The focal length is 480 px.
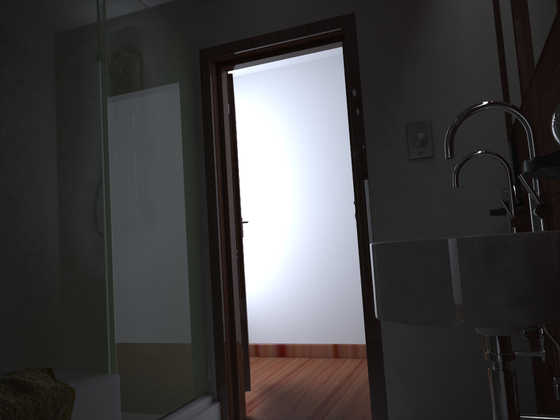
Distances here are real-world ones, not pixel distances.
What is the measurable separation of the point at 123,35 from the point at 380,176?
131 cm

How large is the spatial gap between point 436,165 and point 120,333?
1.52 meters

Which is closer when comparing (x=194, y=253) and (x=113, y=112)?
(x=113, y=112)

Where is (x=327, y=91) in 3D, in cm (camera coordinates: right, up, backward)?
(39, 99, -405)

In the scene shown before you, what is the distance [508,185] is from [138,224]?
146 centimetres

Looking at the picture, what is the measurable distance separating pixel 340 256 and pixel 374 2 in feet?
6.90

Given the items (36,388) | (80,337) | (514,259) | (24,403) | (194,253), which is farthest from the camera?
(194,253)

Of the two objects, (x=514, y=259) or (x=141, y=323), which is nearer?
(x=514, y=259)

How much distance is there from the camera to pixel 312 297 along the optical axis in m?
3.98

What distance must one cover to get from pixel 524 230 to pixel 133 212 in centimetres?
155

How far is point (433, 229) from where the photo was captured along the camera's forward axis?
2161 millimetres

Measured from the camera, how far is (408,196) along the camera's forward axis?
2.21 m

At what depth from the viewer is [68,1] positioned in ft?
6.65

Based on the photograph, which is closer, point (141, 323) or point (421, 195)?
point (141, 323)

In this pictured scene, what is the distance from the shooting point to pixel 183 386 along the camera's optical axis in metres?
2.29

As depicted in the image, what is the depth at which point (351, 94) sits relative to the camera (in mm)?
2332

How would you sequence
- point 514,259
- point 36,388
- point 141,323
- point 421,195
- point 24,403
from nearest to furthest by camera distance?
point 514,259
point 24,403
point 36,388
point 141,323
point 421,195

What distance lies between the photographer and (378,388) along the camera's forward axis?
220 centimetres

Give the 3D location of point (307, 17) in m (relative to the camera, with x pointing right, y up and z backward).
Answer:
(0.14, 0.97, -2.44)

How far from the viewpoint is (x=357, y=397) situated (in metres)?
2.80

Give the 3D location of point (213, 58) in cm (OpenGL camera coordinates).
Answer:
(-36, 82, -263)

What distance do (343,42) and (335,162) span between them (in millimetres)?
1608

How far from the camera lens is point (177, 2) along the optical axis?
273 cm
